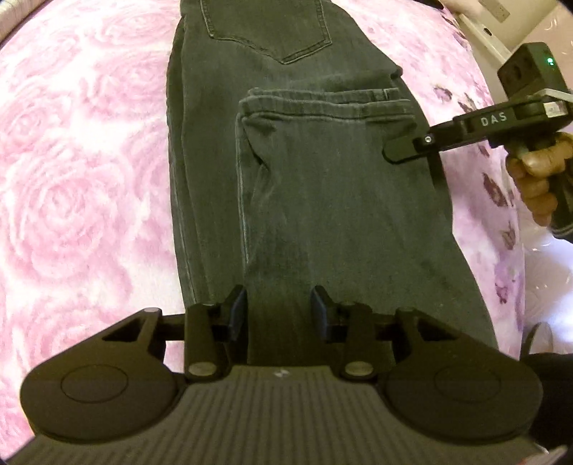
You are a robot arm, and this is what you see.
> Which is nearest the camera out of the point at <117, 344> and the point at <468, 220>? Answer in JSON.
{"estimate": "point at <117, 344>"}
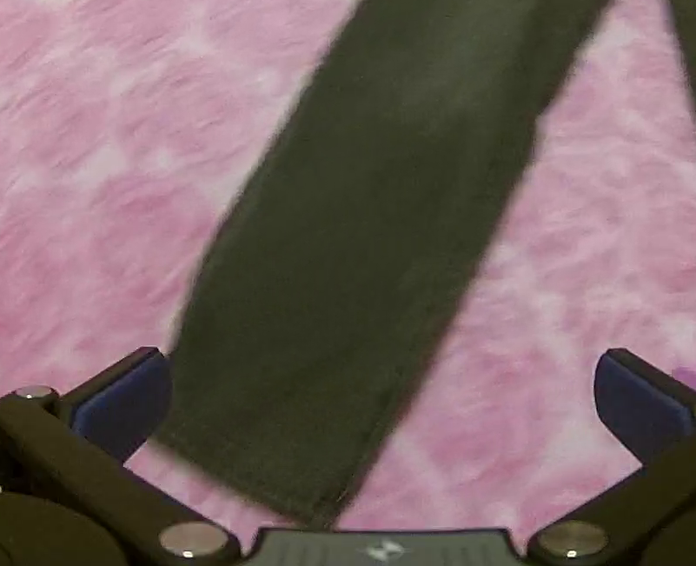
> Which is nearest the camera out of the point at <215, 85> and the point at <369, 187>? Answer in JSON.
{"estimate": "point at <369, 187>"}
